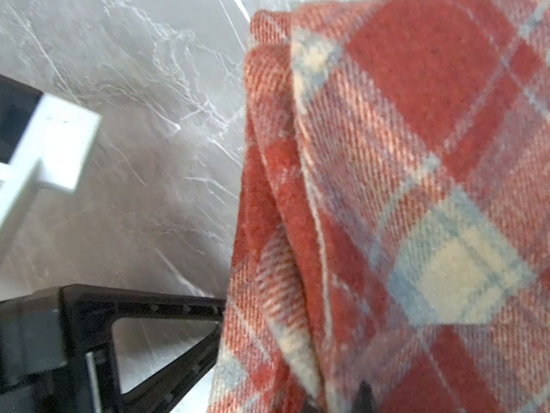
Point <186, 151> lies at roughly 219 mm from the camera.
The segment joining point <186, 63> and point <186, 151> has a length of 49 mm.
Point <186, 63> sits 224 mm from the camera.
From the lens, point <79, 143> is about 159 mm away.
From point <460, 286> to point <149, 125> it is 192 mm.
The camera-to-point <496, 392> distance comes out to 102 mm.
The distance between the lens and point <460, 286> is 105 mm.
